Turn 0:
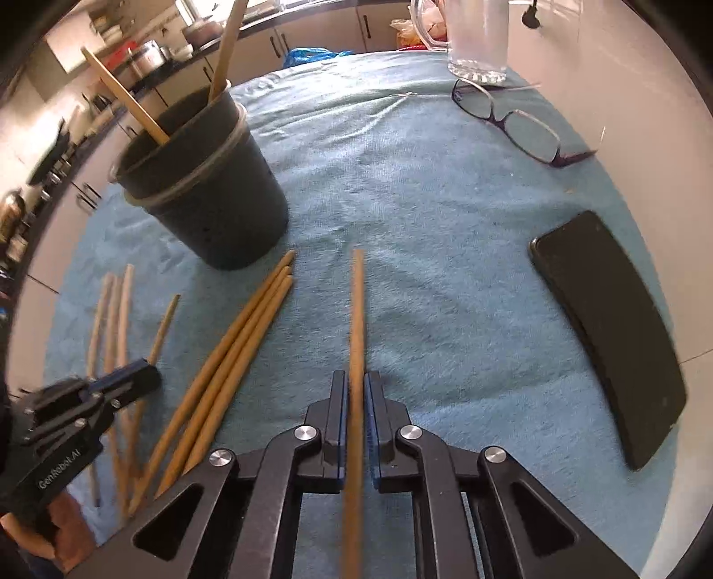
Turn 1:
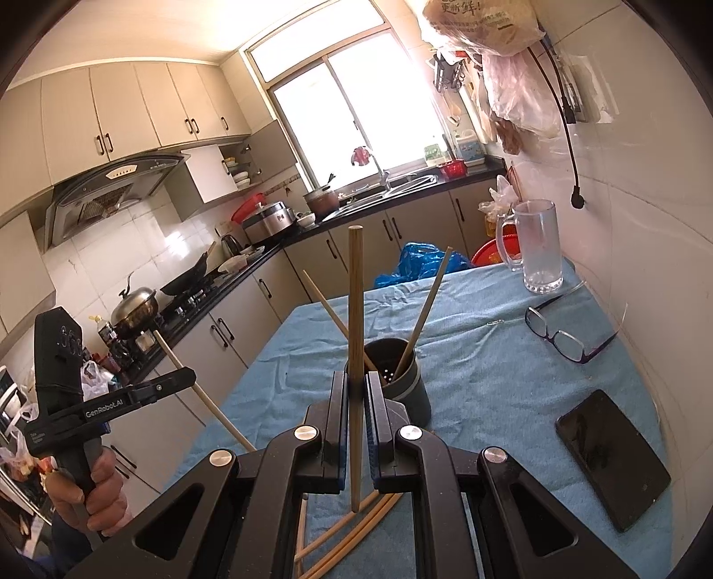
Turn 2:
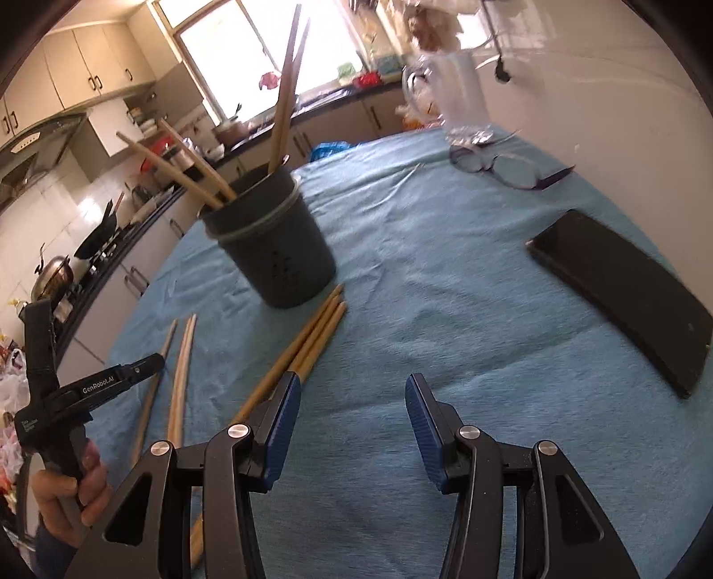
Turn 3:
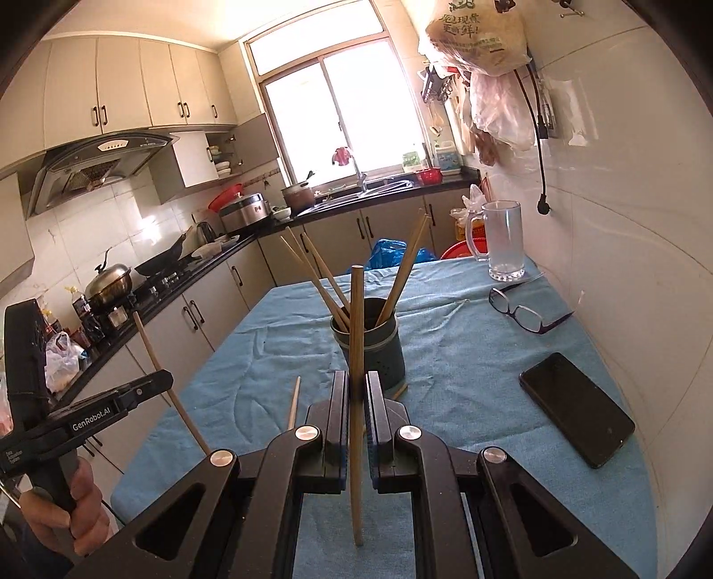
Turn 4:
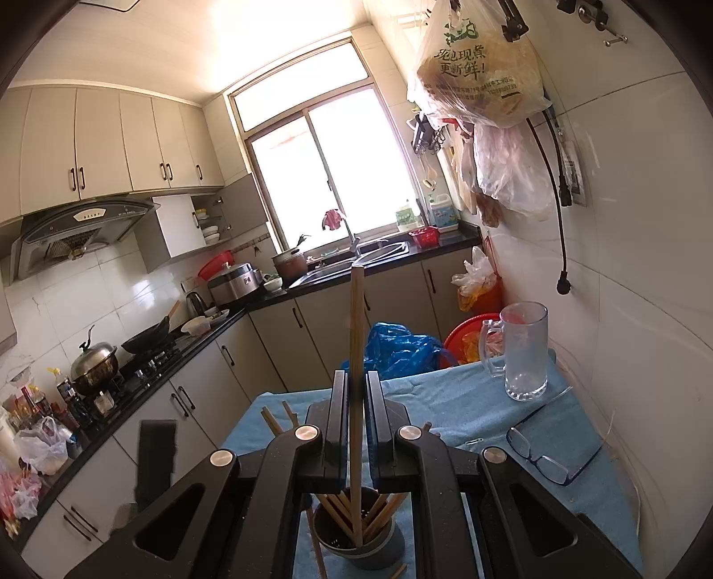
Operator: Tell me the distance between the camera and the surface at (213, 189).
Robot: I'd estimate 1.808 m.
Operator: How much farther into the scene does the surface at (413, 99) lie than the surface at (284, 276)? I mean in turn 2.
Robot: Close to 0.135 m.
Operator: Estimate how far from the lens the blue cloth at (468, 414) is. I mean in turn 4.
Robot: Roughly 0.406 m.
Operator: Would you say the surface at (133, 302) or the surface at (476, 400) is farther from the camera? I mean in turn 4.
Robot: The surface at (133, 302), it's more distant.
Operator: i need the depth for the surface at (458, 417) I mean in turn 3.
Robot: Roughly 0.275 m from the viewpoint.
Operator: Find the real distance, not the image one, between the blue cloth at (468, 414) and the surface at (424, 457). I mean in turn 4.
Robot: My estimate is 0.407 m.
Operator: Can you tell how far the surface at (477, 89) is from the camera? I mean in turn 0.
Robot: About 0.201 m from the camera.
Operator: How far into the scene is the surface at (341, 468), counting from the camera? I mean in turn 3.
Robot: 0.067 m from the camera.
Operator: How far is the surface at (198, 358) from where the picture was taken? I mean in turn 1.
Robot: Estimated at 1.051 m.
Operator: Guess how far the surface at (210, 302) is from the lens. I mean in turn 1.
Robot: I'd say 1.160 m.
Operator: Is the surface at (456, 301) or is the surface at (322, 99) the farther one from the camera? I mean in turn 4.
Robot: I'd go with the surface at (322, 99).
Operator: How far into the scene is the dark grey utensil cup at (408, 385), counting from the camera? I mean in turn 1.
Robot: Somewhere near 0.264 m.
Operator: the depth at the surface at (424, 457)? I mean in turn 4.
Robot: 0.066 m or so.
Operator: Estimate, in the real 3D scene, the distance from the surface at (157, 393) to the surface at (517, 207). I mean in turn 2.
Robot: Approximately 0.383 m.
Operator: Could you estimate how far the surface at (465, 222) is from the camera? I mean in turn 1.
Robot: Roughly 1.318 m.
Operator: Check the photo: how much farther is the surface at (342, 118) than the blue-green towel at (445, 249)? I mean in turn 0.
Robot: By about 0.067 m.
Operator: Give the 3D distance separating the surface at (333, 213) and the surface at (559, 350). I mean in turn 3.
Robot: Approximately 1.437 m.
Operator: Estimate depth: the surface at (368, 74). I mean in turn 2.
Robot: 1.026 m.
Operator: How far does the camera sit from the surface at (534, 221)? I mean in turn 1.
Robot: I'd say 0.349 m.
